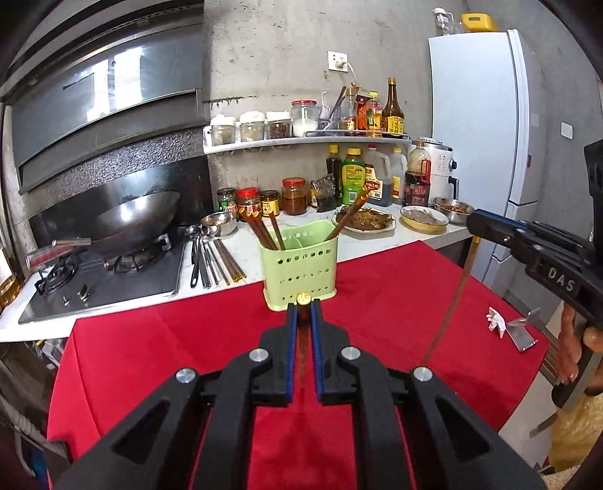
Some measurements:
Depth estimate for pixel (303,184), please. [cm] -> 83 cm
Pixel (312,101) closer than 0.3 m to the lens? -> no
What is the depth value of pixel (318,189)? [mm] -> 859 mm
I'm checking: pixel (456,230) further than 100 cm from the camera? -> no
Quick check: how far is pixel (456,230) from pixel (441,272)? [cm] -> 36 cm
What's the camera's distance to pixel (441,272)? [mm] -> 511 mm
